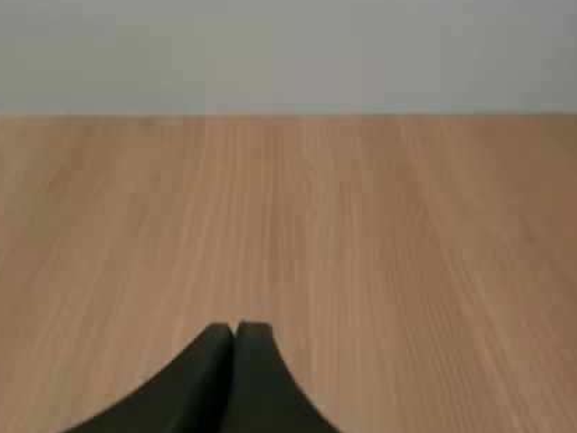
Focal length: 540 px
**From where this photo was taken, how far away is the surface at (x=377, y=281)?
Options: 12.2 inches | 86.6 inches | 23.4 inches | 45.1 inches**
12.2 inches

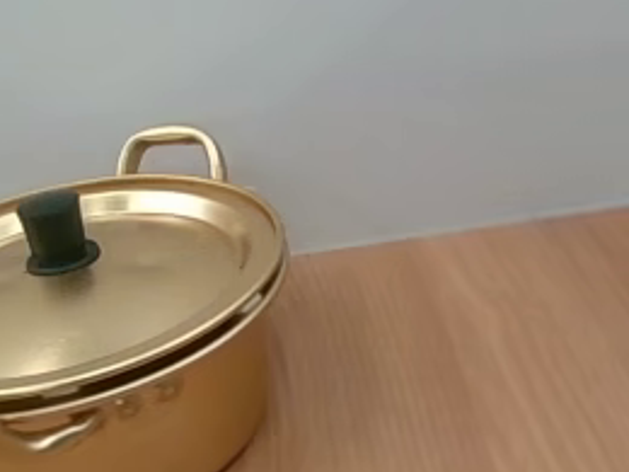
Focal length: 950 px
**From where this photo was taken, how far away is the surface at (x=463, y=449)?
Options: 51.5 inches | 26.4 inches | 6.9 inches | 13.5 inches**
13.5 inches

